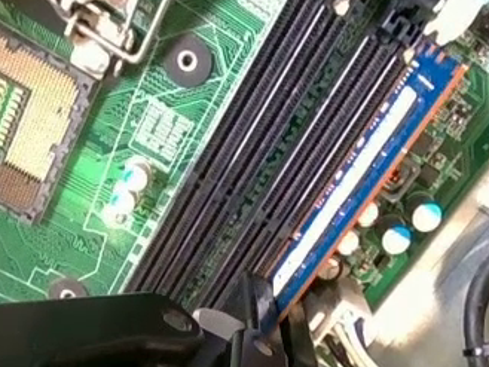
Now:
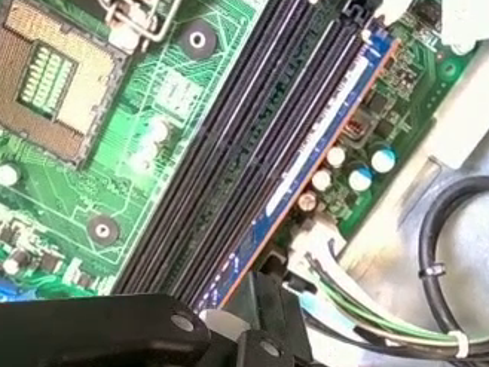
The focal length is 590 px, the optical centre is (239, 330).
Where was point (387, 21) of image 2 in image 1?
[441, 40]
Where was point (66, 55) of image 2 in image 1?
[14, 80]
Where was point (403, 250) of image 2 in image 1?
[442, 321]
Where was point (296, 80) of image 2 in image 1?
[316, 114]
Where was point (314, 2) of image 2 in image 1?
[342, 13]
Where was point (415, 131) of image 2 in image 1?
[466, 178]
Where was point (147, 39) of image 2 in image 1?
[121, 59]
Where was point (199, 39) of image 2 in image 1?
[190, 60]
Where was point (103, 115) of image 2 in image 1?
[65, 156]
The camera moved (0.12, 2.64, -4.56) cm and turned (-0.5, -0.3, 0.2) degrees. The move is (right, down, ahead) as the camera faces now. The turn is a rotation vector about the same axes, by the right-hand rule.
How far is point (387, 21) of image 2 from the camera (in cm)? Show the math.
Same point in image 1: (441, 40)
Lens distortion: small
With the camera's turn undone = (441, 40) rotated by (0.5, 0.3, -0.2) degrees = (444, 32)
Parallax in x = 444 − 387 = 57 px
Pixels from centre = 444 − 239 = 205 px
Depth = (focal length × move right − pixels from centre × move ahead) / parallax = (590 × 0.12 − 205 × (-4.56)) / 57 = (70.8 − (-934.8)) / 57 = 1005.6 / 57 = 17.6 cm
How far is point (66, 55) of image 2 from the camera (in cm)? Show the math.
Same point in image 1: (14, 80)
Lens distortion: small
With the camera's turn undone = (14, 80) rotated by (0.5, 0.3, -0.2) degrees = (16, 75)
Parallax in x = 16 − 66 = -50 px
Pixels from centre = 16 − 239 = -223 px
Depth = (focal length × move right − pixels from centre × move ahead) / parallax = (590 × 0.12 − (-223) × (-4.56)) / (-50) = (70.8 − 1016.88) / (-50) = -946.08 / (-50) = 18.9 cm
